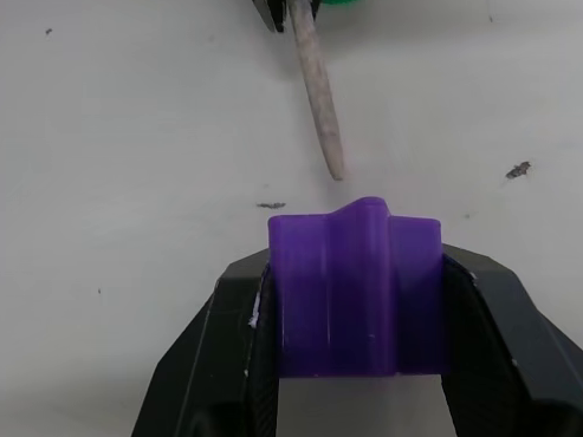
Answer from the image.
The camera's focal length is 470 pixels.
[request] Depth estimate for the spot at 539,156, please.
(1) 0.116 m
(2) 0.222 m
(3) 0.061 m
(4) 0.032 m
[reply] (1)
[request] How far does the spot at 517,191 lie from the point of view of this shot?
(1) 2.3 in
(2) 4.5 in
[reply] (2)
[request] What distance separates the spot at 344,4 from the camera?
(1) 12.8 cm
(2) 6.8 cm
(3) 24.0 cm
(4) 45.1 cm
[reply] (1)
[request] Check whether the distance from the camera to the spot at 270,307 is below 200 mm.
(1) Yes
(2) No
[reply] (1)
